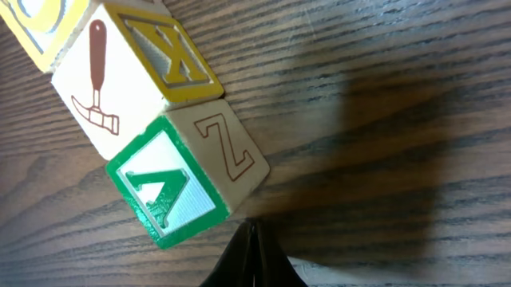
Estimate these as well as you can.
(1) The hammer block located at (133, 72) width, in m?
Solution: 0.029 m
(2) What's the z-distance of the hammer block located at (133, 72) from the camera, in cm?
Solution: 6.4 cm
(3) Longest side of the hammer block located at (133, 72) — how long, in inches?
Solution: 1.7 in
